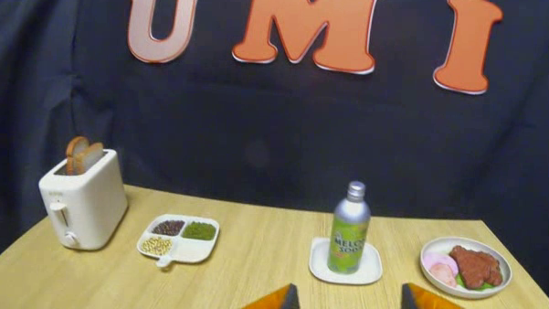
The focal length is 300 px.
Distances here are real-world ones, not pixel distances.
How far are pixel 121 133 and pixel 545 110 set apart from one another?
51.13 inches

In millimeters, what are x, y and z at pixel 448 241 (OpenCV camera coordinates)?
(372, 221, 546)

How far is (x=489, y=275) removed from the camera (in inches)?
16.08

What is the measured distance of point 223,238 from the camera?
0.626 meters

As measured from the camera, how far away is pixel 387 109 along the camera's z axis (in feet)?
2.244

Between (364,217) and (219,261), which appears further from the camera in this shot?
(219,261)

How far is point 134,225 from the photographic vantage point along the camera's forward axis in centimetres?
64.6

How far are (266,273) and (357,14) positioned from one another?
672 mm

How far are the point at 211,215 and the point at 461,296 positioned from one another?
0.590 m

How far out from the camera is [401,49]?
623 millimetres

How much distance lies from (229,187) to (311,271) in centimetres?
44.1

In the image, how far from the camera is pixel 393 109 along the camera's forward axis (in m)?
0.680

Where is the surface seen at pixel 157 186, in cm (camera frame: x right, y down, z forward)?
(-40.2, 11.7, 95.8)

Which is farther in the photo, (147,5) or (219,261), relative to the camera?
(147,5)

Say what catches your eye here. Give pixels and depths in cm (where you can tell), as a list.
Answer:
- toaster (83, 203)
- bottle (350, 229): 45.6 cm

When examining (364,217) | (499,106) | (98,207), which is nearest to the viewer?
(364,217)

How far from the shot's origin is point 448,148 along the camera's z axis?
2.228 feet

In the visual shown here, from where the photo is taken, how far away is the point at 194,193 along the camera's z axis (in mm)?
924
